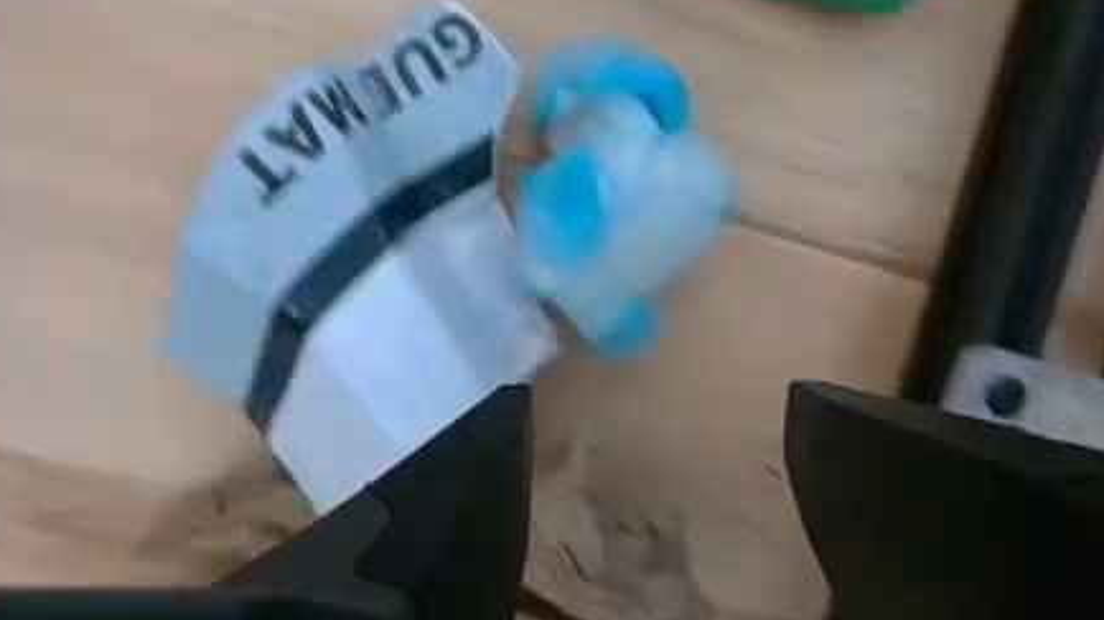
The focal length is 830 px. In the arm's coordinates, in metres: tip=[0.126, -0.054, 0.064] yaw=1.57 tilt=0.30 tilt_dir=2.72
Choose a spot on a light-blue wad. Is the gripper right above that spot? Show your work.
Light-blue wad: at (616, 202)
Going straight down, the gripper lands at: (594, 334)
Error right in the image ≈ 0.003 m
Error up in the image ≈ 0.028 m
Image right, in the arm's axes = (cos(yaw), sin(yaw)) = (cos(1.57), sin(1.57)) = (0.001, 1.000)
Image up, in the arm's axes = (-sin(yaw), cos(yaw)) = (-1.000, 0.001)
Move = error right × image right + error up × image up = 0.003 × (0.001, 1.000) + 0.028 × (-1.000, 0.001) = (-0.028, 0.003) m
New position = tip + move = (0.126, -0.054) + (-0.028, 0.003) = (0.098, -0.051) m
Distance to move = √((-0.028)² + 0.003²) = 0.028 m
Lined up (within 0.02 m)? 0.028 ≥ 0.02, so no
